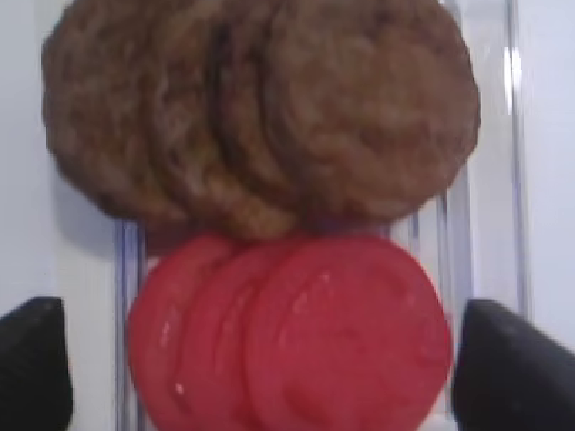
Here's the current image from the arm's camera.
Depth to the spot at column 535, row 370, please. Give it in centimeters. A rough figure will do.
9 centimetres
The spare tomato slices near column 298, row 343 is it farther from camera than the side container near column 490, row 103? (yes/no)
no
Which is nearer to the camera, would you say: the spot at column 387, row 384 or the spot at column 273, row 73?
the spot at column 273, row 73
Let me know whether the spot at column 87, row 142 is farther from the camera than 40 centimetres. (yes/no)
no
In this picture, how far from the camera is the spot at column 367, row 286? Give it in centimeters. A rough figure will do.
25 centimetres
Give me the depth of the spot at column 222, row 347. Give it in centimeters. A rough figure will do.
22 centimetres
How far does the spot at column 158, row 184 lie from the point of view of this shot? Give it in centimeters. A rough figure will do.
22 centimetres
